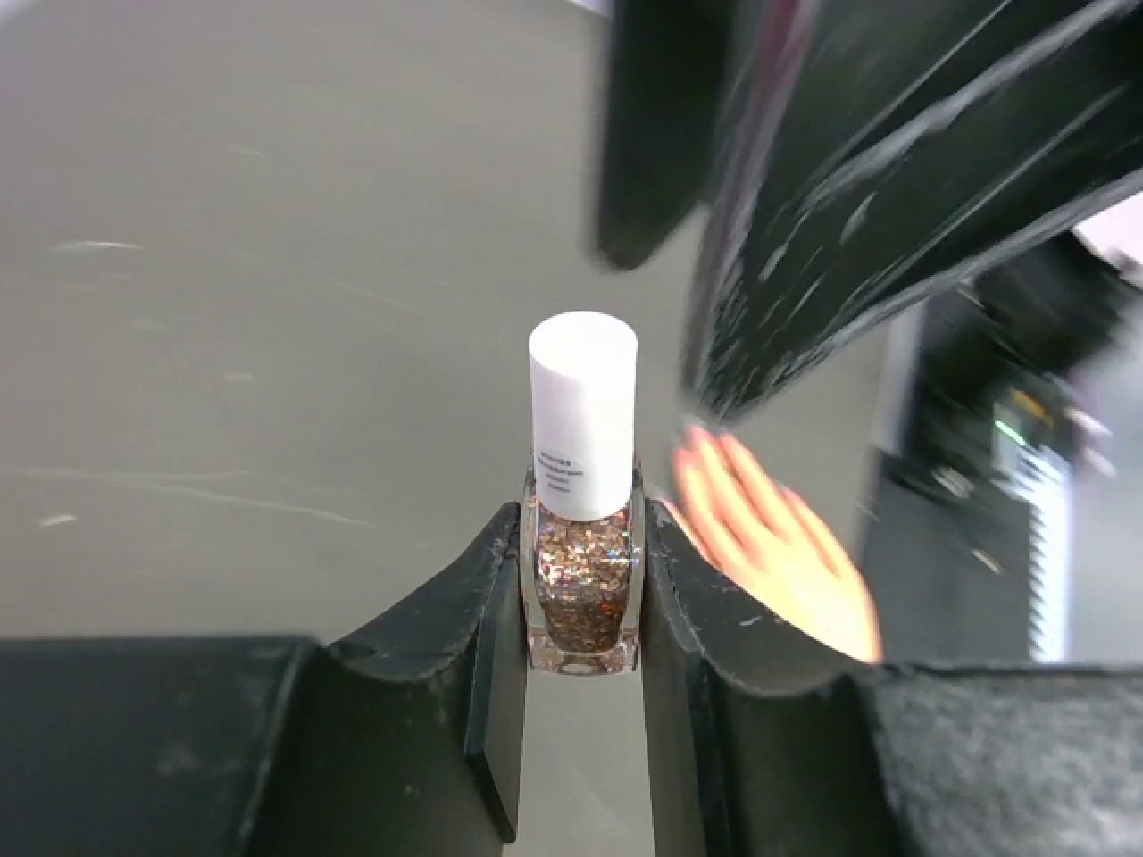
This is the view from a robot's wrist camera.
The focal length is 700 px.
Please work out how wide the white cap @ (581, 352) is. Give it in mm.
Approx. 15 millimeters
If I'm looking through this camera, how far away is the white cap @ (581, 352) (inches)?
Approx. 3.7 inches
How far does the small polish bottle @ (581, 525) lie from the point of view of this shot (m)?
Approx. 0.114 meters
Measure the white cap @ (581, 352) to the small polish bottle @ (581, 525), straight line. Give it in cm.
Approx. 3.3 centimeters
